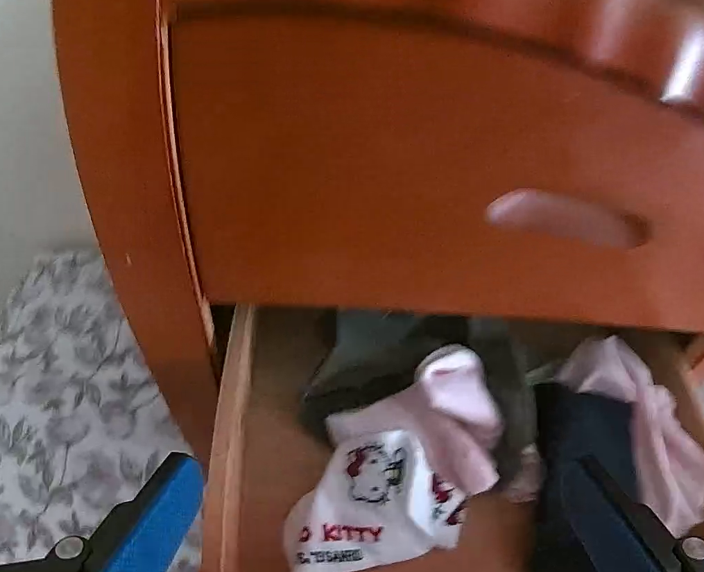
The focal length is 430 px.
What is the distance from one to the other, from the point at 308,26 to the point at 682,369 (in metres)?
0.366

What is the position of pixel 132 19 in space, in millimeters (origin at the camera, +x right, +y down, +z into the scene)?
(-78, -96, 115)

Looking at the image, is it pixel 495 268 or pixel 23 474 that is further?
pixel 23 474

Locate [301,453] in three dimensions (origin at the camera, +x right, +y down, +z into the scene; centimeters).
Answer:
(-3.5, 11.1, 26.9)

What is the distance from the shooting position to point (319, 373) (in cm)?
26.1

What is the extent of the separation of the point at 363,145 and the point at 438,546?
0.760ft

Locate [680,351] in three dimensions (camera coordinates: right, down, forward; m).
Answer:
(0.288, 0.049, 0.291)

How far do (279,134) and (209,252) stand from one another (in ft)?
0.238

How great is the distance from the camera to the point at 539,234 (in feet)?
0.649

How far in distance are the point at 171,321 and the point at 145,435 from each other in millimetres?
293

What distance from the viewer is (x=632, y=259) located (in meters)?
0.208

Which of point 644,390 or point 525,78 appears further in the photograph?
point 644,390

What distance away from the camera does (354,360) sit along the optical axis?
263 millimetres

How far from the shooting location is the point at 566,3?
0.380 feet

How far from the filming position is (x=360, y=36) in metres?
0.133

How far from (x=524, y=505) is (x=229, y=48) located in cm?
30.8

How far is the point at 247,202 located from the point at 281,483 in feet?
0.582

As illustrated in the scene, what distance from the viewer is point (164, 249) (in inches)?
7.50

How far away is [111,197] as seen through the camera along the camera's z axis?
167 millimetres

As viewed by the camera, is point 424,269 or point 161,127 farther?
point 424,269

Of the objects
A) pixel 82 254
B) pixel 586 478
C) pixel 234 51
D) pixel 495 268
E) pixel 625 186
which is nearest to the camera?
pixel 586 478

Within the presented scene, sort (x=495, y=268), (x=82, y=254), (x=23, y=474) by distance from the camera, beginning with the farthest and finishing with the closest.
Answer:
(x=82, y=254) → (x=23, y=474) → (x=495, y=268)

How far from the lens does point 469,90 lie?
14.8 cm
